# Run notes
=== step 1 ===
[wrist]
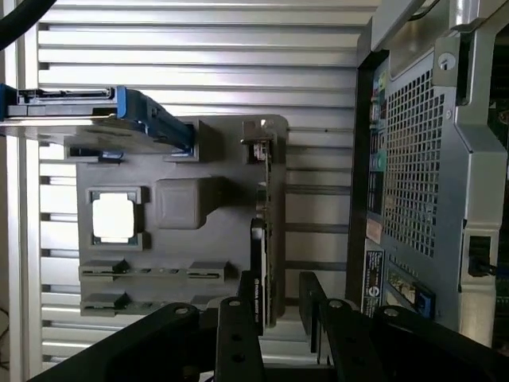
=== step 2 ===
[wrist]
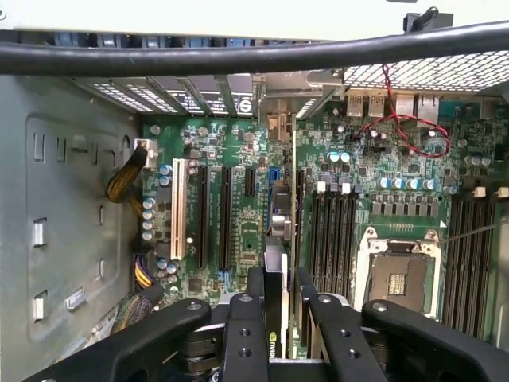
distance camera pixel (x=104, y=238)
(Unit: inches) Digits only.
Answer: 9.0
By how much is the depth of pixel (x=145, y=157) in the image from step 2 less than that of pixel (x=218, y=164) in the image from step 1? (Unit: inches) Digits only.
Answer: 3.7
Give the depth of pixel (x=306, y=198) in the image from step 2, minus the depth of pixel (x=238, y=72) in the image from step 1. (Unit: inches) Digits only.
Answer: -1.7
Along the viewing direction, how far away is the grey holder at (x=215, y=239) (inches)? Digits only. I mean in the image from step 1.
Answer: 12.6
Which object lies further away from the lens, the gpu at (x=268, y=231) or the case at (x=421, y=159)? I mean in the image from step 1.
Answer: gpu
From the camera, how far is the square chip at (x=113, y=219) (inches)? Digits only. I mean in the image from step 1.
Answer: 12.2
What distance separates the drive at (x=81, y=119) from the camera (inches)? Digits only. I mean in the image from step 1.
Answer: 6.7
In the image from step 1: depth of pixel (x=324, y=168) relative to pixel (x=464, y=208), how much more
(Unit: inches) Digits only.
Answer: 6.8
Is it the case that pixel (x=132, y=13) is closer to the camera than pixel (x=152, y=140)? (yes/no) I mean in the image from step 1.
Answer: No.
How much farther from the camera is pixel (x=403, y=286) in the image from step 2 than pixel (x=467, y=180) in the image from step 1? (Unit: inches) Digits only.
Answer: 5.3
